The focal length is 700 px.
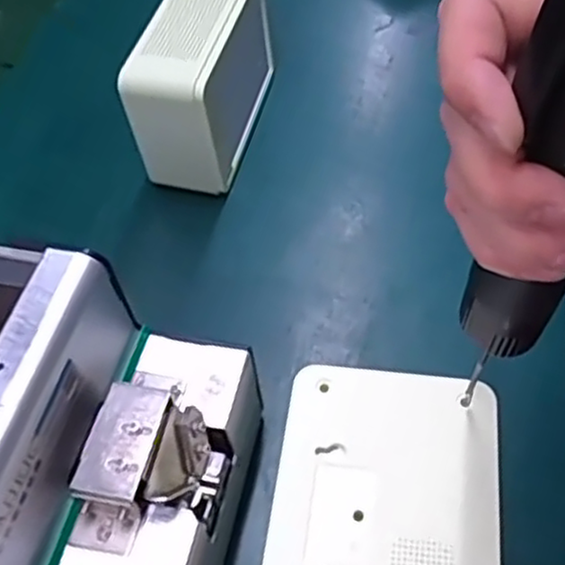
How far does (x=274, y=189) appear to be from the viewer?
506 mm

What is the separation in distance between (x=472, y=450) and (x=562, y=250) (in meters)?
0.172

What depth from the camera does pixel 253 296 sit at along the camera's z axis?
18.00 inches

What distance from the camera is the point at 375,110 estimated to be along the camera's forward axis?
1.774ft

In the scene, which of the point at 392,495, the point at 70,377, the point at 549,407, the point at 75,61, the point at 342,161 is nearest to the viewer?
the point at 70,377

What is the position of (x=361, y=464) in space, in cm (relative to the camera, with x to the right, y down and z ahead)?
(3.9, 8.4, 34.3)

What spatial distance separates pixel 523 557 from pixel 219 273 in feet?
0.789

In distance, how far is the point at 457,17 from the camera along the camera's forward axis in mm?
174

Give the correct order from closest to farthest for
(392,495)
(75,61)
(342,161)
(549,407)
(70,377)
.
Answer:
1. (70,377)
2. (392,495)
3. (549,407)
4. (342,161)
5. (75,61)

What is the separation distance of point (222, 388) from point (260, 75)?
10.99 inches

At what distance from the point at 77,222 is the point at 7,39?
0.773 ft

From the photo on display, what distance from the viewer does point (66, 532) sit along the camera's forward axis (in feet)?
1.016

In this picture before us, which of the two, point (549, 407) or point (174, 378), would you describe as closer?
point (174, 378)

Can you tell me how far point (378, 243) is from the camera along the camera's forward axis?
0.466 meters

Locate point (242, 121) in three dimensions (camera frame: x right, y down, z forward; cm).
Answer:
(-2.8, -11.6, 49.6)

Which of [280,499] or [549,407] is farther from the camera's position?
[549,407]

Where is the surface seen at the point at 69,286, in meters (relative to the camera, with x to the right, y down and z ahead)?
(-0.083, 0.000, 0.294)

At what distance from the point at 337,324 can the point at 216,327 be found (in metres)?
0.074

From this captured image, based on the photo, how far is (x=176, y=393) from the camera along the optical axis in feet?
1.103

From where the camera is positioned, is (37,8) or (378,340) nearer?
(378,340)

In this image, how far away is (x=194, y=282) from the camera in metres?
0.462

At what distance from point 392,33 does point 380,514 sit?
41.3 centimetres

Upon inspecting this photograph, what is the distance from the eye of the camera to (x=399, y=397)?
1.163ft
